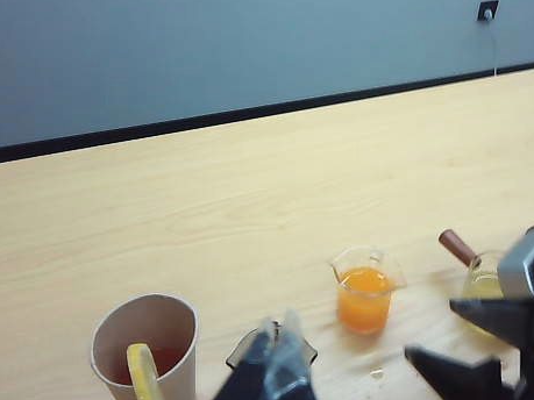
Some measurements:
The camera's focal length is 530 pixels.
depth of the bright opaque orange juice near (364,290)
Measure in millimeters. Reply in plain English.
The camera sees the bright opaque orange juice near (364,290) at a depth of 494 millimeters.
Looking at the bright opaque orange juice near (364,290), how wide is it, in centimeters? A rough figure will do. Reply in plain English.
Edge to edge, the bright opaque orange juice near (364,290) spans 5 centimeters.
